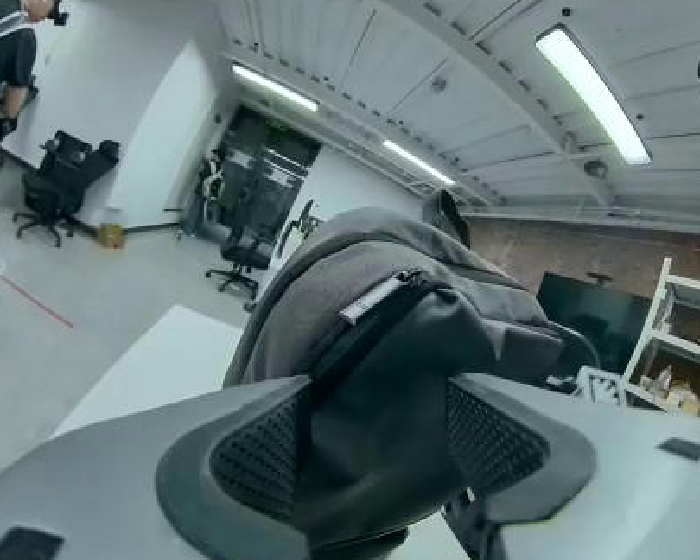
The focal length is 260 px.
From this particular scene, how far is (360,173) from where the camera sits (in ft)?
15.011

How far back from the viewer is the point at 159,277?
248.1 cm

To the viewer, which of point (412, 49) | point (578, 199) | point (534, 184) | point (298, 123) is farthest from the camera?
point (298, 123)

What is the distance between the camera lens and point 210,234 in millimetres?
4577

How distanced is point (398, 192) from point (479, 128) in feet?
7.767

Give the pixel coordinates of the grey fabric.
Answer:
(394, 329)

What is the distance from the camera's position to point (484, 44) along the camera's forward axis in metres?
1.343

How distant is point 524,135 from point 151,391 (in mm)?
3313

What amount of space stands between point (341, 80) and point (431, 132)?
1.395 meters

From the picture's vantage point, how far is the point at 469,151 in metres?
3.123

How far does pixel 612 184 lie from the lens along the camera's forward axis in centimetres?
194.0

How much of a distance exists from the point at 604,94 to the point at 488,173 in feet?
9.021

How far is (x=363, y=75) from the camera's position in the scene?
2489mm

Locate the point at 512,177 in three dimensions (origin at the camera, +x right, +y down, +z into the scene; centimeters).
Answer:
(233.7, -146.4, 315.5)

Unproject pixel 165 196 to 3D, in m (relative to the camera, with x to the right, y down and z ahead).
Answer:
(-2.863, -1.206, 3.497)

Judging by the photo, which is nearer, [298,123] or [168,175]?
[168,175]

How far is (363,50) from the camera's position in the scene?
2.059m

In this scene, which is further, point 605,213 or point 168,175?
point 168,175
